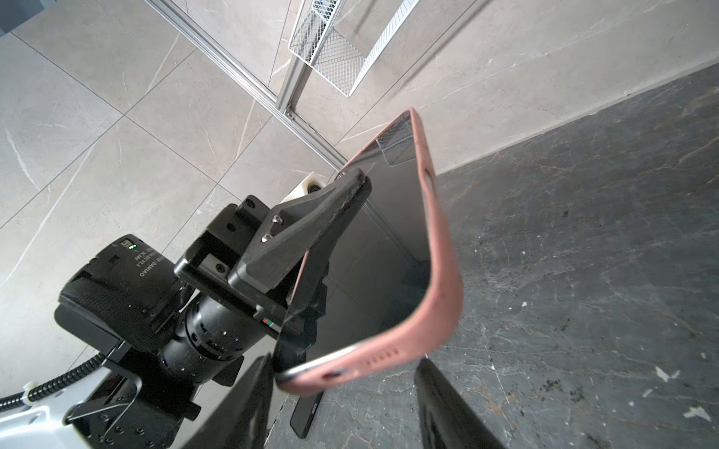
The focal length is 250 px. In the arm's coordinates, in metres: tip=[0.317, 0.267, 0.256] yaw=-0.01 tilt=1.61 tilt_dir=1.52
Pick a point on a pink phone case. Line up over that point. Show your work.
Pink phone case: pixel (420, 334)
Where the gripper would land: (341, 368)
Error right in the image ~ 0.043 m
Error up in the image ~ -0.027 m, after correcting for the viewing angle (in raw pixels, the point is above the landing spot)
Image right, in the arm's axes = (cos(yaw), sin(yaw)) = (cos(-0.01), sin(-0.01)) = (1.000, -0.010)
Image up, in the arm's axes = (-sin(yaw), cos(yaw)) = (0.010, 1.000)
Move = error right * image right + error up * image up = 0.043 * (1.000, -0.010) + (-0.027) * (0.010, 1.000) = (0.043, -0.027) m
Target = tip + move = (0.317, 0.267) + (0.043, -0.027) = (0.360, 0.240) m
Distance to move = sqrt(0.043**2 + (-0.027)**2) = 0.051 m
Lined up before moving (within 0.02 m)? 0.051 >= 0.02, so no
